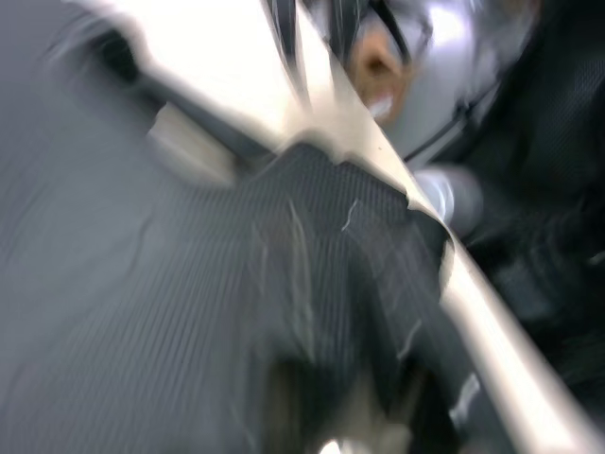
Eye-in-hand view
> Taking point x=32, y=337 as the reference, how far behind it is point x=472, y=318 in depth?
2.6 cm
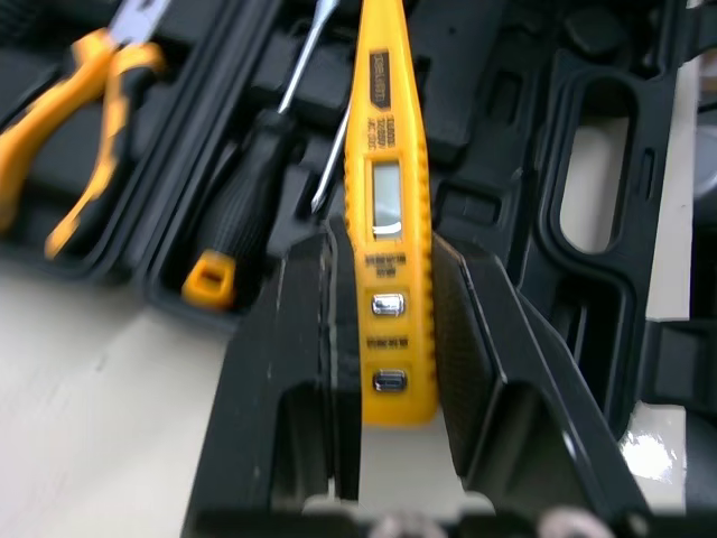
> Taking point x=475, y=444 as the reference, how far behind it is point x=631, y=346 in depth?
8.9 cm
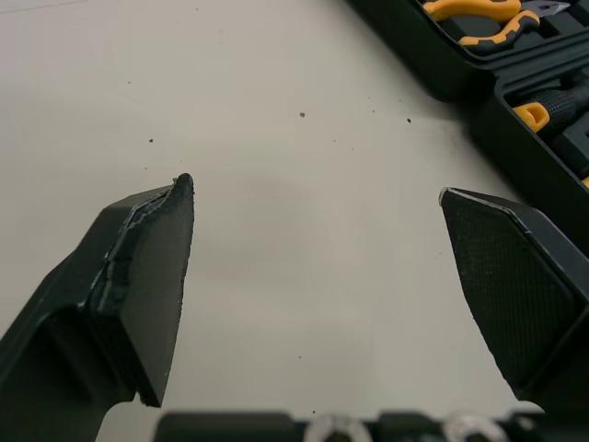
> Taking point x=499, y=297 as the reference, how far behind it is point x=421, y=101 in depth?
14.0 cm
